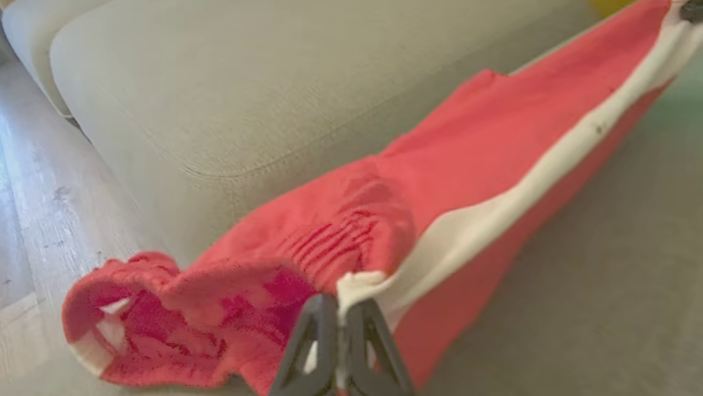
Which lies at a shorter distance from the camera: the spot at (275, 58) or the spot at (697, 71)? spot at (697, 71)
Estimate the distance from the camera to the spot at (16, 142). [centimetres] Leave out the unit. 173
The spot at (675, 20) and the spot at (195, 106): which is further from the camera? spot at (195, 106)
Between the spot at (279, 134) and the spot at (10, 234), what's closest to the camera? spot at (279, 134)
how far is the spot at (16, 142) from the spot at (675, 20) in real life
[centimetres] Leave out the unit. 198
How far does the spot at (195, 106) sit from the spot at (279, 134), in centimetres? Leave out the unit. 13
